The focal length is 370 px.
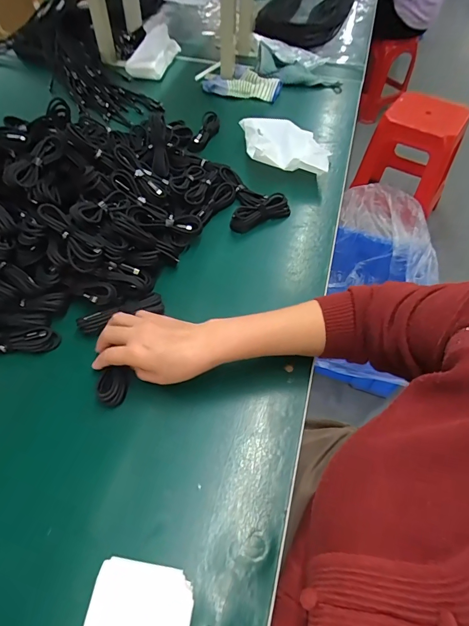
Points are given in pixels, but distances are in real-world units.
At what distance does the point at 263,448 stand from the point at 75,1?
3.700 feet

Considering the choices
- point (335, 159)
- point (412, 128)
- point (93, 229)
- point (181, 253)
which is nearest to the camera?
point (93, 229)

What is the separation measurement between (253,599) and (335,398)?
95.1 cm

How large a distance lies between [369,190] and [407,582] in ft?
5.06

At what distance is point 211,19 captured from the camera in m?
1.18

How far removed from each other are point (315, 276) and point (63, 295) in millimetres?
369

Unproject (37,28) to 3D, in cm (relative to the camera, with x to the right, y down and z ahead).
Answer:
(-53.4, -76.8, 99.4)

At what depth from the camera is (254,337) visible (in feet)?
1.33

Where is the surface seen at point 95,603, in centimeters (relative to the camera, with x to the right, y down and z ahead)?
(-12.2, 25.4, 32.1)

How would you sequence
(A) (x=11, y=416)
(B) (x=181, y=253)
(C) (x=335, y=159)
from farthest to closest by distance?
(C) (x=335, y=159) → (B) (x=181, y=253) → (A) (x=11, y=416)

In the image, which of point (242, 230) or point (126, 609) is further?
point (242, 230)

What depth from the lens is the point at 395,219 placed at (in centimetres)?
148.0

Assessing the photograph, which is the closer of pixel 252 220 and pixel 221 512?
pixel 221 512

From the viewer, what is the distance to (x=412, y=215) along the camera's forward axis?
57.02 inches

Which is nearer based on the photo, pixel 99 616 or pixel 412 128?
pixel 99 616

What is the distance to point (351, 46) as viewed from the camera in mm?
1010

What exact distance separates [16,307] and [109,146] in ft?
1.02

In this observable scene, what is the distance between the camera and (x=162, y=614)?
1.043 ft

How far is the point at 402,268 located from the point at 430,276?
5.77 inches

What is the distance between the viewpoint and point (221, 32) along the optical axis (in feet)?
2.88

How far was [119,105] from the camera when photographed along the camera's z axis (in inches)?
33.34

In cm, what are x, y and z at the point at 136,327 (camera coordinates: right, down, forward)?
(-11.0, 1.6, 41.3)

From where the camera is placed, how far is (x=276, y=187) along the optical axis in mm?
738
